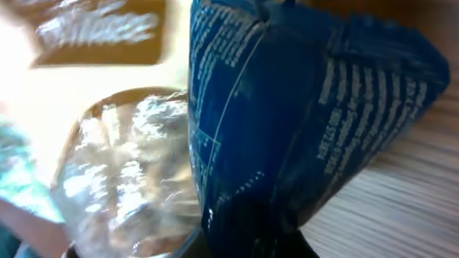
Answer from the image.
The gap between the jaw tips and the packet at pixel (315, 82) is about 5.6 centimetres.
